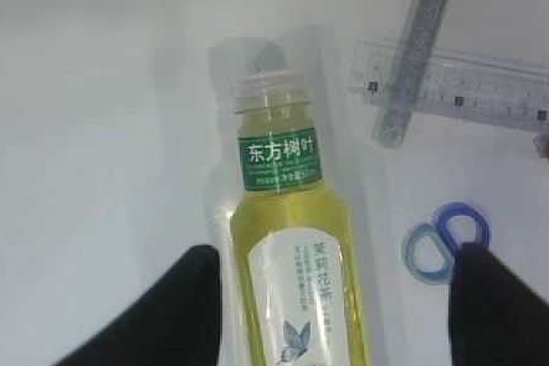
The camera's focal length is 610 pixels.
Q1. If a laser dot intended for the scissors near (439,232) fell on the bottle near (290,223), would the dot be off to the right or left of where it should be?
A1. Left.

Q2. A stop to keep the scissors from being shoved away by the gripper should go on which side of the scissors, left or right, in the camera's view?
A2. Right.

